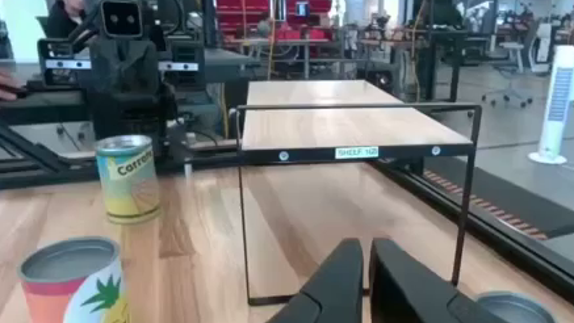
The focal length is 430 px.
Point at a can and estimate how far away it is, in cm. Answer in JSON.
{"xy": [124, 151], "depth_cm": 50.5}
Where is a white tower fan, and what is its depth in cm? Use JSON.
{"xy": [547, 155], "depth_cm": 321.5}
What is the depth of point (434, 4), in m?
3.887
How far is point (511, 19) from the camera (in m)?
4.418
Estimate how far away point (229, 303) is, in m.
0.392
